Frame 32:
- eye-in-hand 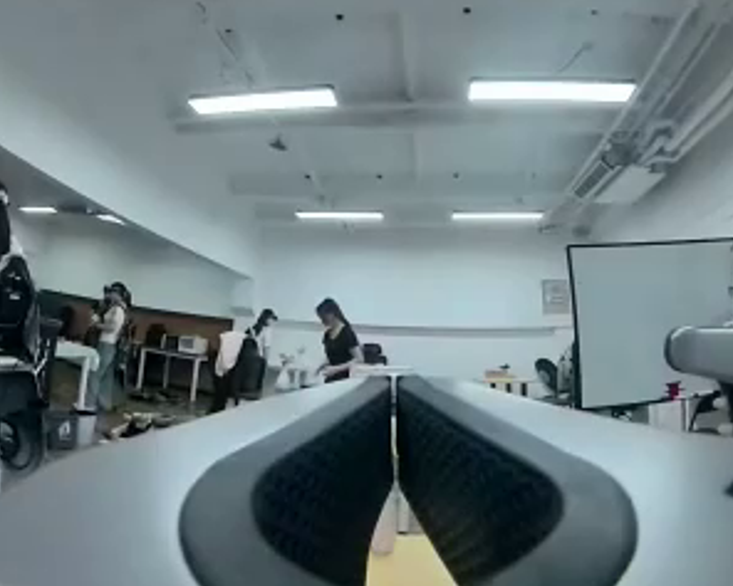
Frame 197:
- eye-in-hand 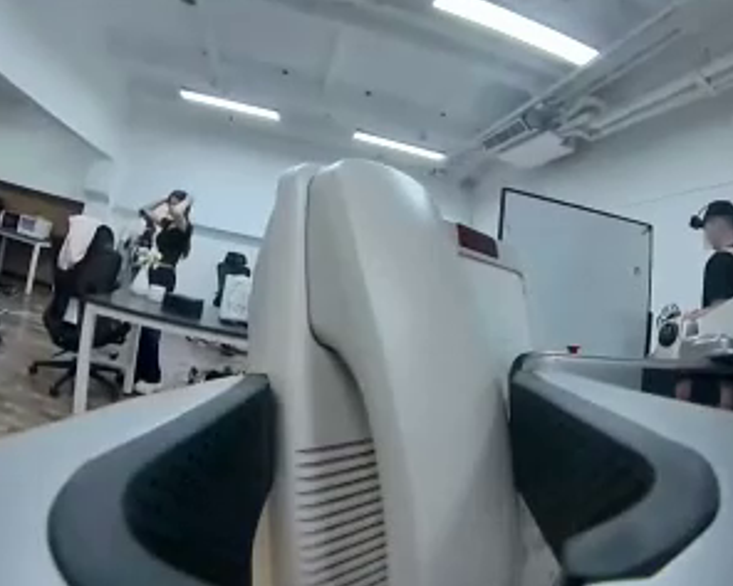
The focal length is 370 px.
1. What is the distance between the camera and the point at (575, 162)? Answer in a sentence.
Along the camera's viewing axis, the point at (575, 162) is 4.0 m out.
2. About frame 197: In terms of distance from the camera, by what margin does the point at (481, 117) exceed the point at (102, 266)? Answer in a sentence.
Relative to the camera, the point at (481, 117) is deeper than the point at (102, 266) by 2.4 m.
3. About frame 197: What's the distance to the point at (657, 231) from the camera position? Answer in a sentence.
The estimated depth of the point at (657, 231) from the camera is 2.9 m.
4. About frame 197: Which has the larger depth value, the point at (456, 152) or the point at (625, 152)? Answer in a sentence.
Measured from the camera, the farther of the point at (456, 152) and the point at (625, 152) is the point at (456, 152).
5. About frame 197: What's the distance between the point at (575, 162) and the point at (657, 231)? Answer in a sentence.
The actual distance between the point at (575, 162) and the point at (657, 231) is close to 1.6 m.
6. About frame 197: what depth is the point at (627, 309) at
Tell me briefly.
The point at (627, 309) sits 2.1 m from the camera.
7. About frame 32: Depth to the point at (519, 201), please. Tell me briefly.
The point at (519, 201) is at a depth of 5.3 m.
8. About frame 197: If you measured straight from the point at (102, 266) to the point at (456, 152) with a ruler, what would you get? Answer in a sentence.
The point at (102, 266) and the point at (456, 152) are 4.5 m apart.
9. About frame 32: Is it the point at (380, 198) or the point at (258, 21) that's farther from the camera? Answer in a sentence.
In terms of distance to the camera, between the point at (380, 198) and the point at (258, 21) the larger belongs to the point at (380, 198).
